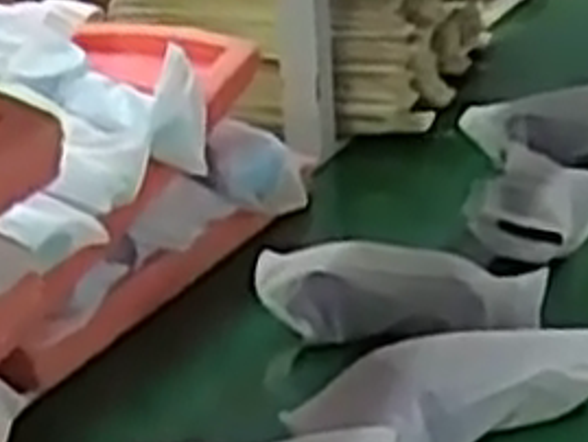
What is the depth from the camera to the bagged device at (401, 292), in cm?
96.6
